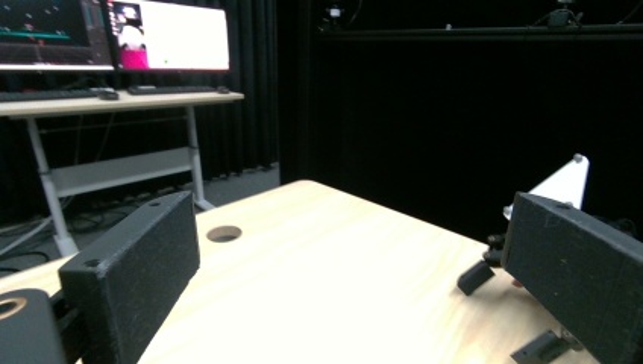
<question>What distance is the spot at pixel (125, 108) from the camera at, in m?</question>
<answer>Approximately 1.41 metres</answer>
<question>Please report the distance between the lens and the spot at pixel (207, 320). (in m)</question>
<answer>Approximately 0.32 metres</answer>
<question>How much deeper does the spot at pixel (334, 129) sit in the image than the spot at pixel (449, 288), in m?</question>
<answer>Approximately 1.43 metres</answer>
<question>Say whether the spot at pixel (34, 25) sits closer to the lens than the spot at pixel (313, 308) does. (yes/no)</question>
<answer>No</answer>
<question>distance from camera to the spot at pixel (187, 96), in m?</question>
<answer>Approximately 1.70 metres</answer>
